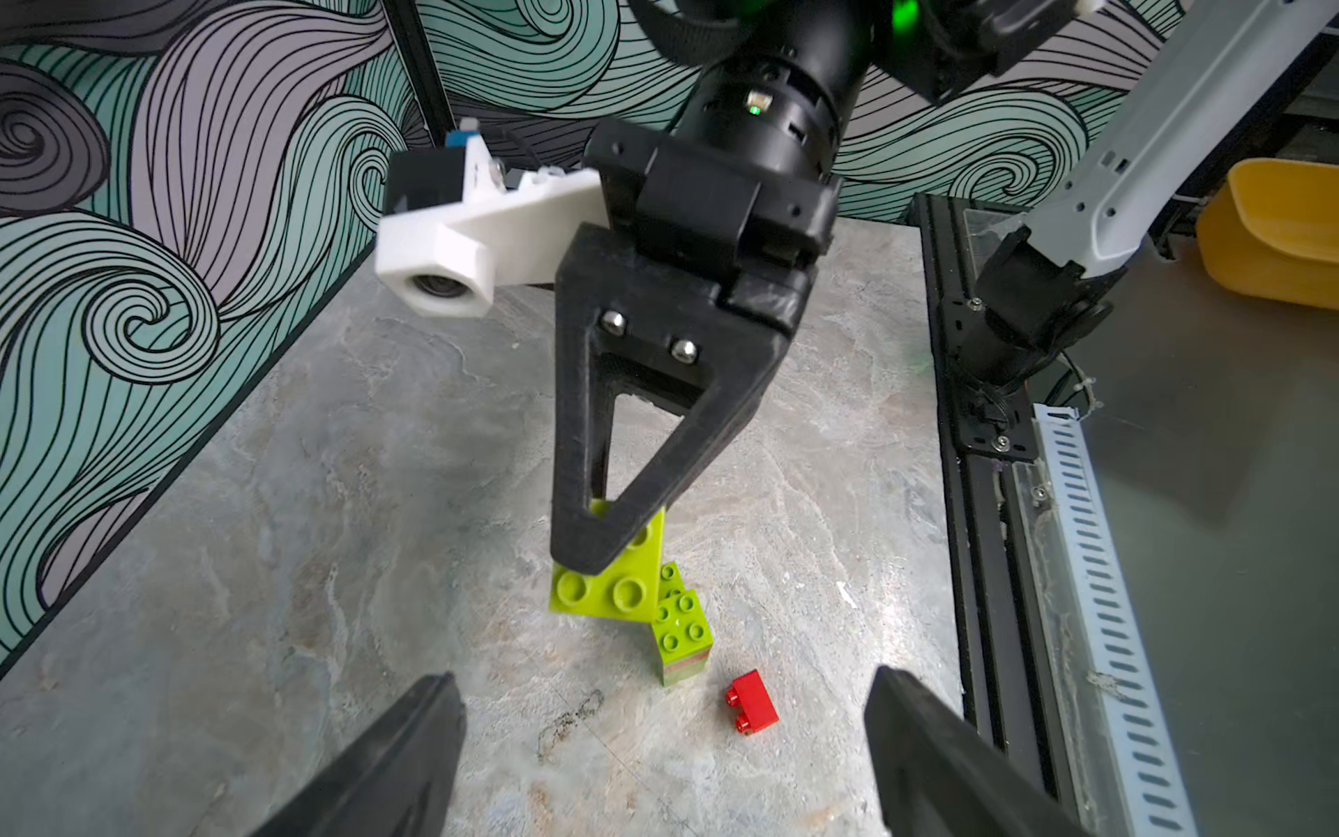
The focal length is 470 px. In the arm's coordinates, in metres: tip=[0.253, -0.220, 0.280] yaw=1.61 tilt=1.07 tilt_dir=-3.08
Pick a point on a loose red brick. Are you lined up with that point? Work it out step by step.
Loose red brick: pixel (753, 701)
Where the gripper would land if lowered straight down: (678, 747)
Error right in the picture ≈ 0.051 m
Error up in the picture ≈ 0.023 m
Picture right, in the arm's axes = (cos(yaw), sin(yaw)) = (cos(1.61), sin(1.61)) = (-0.039, 0.999)
Picture up, in the arm's axes = (-sin(yaw), cos(yaw)) = (-0.999, -0.039)
Move = error right × picture right + error up × picture up = 0.051 × (-0.039, 0.999) + 0.023 × (-0.999, -0.039) = (-0.025, 0.050) m
Goal = tip + move = (0.253, -0.220) + (-0.025, 0.050) = (0.228, -0.170) m
Length of the move = √((-0.025)² + 0.050²) = 0.056 m
Lined up (within 0.02 m)? 0.056 ≥ 0.02, so no
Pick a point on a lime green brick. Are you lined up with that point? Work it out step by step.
Lime green brick: pixel (616, 579)
Where the gripper would land if lowered straight down: (678, 747)
Error right in the picture ≈ -0.015 m
Error up in the picture ≈ 0.031 m
Picture right, in the arm's axes = (cos(yaw), sin(yaw)) = (cos(1.61), sin(1.61)) = (-0.039, 0.999)
Picture up, in the arm's axes = (-sin(yaw), cos(yaw)) = (-0.999, -0.039)
Move = error right × picture right + error up × picture up = -0.015 × (-0.039, 0.999) + 0.031 × (-0.999, -0.039) = (-0.030, -0.016) m
Goal = tip + move = (0.253, -0.220) + (-0.030, -0.016) = (0.223, -0.236) m
Length of the move = √((-0.030)² + (-0.016)²) = 0.034 m
Lined up (within 0.02 m)? 0.034 ≥ 0.02, so no
